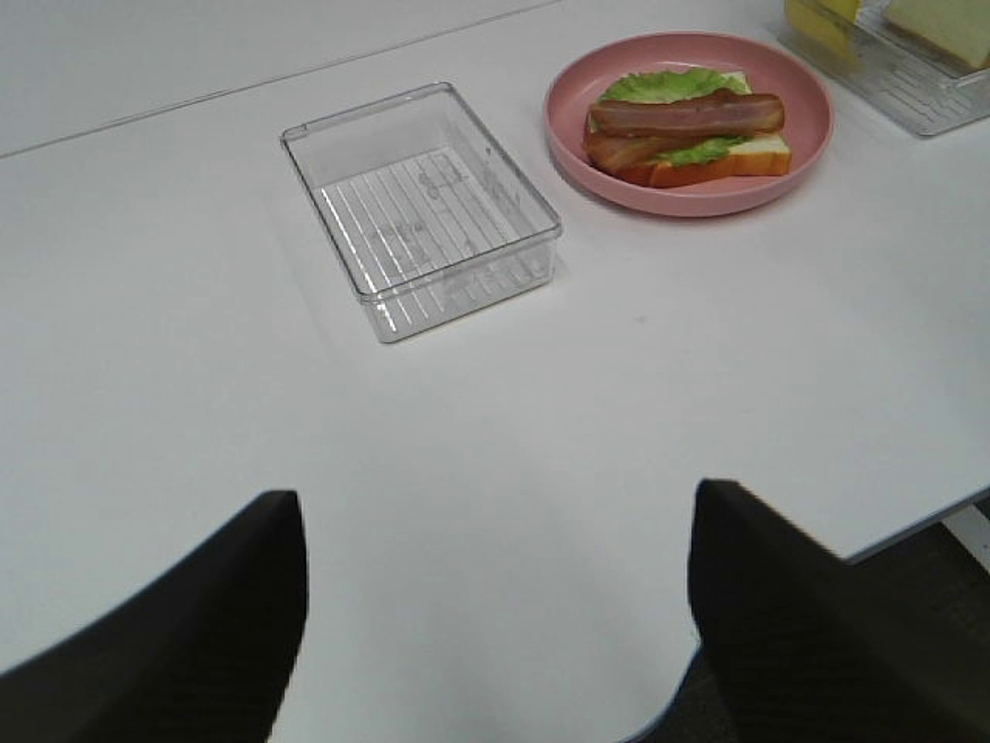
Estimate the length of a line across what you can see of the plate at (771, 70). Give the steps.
Real size ≈ 20.5 cm
Opposite edges: (545, 124), (832, 124)
Size in the image = 832 - 545 = 287 px
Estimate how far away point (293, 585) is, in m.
0.112
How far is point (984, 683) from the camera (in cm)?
6.6
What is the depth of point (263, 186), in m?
0.588
